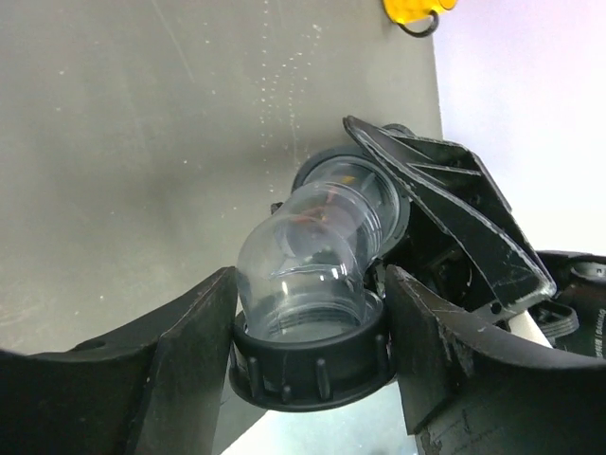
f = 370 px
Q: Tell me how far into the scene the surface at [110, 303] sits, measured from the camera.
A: Approximately 31.9 cm
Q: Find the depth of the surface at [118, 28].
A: Approximately 30.8 cm
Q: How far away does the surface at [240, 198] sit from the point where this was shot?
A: Approximately 40.8 cm
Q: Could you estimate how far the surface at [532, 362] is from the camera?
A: Approximately 6.1 cm
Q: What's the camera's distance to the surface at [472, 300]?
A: Approximately 20.9 cm
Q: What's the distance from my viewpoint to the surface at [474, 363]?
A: Approximately 6.0 cm
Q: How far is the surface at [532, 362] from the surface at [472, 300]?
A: Approximately 15.9 cm
